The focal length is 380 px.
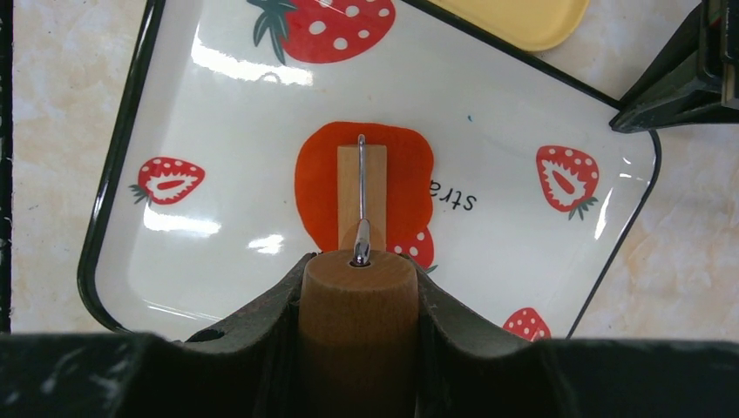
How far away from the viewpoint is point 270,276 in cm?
26.6

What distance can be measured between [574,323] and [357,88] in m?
0.268

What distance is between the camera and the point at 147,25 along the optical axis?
21.7cm

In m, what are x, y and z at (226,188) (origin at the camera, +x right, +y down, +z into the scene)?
(-0.094, -0.015, 0.246)

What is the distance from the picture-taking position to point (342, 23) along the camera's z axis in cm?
23.2

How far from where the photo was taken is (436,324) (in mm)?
82

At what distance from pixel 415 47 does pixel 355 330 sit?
0.204 meters

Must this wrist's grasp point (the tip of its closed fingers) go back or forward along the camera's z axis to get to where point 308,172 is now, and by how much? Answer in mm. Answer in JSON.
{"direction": "forward", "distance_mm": 103}

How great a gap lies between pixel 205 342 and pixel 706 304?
443 millimetres

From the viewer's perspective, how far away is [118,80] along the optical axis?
8.74 inches

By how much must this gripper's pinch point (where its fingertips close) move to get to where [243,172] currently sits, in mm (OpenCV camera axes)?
(-78, -46, 96)

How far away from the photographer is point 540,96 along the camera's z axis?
265 millimetres

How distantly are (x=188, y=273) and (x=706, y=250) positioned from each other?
0.426 metres

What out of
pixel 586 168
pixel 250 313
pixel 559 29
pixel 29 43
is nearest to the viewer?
pixel 250 313

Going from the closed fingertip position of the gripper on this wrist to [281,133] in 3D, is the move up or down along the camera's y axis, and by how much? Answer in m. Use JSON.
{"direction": "up", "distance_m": 0.071}

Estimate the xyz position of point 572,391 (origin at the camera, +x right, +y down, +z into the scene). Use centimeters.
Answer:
(1.8, 1.6, 3.3)

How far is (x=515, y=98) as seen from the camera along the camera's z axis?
26.2cm

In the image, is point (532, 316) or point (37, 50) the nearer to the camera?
point (37, 50)

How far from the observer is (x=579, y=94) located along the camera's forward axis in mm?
269

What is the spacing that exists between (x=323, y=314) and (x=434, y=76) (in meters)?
0.200

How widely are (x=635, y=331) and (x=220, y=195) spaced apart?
0.371 metres

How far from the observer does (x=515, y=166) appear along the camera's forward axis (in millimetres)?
275

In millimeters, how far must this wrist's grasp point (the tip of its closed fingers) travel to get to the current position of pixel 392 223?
123

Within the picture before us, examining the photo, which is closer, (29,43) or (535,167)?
(29,43)

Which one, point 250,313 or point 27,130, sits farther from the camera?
point 27,130

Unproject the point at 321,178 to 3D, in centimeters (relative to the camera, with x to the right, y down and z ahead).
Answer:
(-3.3, -2.2, 25.4)

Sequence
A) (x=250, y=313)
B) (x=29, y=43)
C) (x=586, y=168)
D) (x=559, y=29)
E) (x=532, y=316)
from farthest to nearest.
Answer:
(x=532, y=316), (x=586, y=168), (x=559, y=29), (x=29, y=43), (x=250, y=313)
